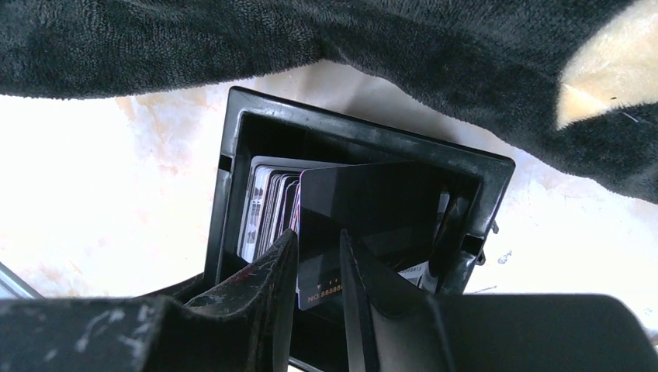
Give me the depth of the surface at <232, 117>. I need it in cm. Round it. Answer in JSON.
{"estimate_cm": 16}
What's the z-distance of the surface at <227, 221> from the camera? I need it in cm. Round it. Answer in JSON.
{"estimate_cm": 17}
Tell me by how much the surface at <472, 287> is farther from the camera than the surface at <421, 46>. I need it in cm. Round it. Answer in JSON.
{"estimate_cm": 8}
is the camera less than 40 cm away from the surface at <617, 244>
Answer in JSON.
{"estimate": true}
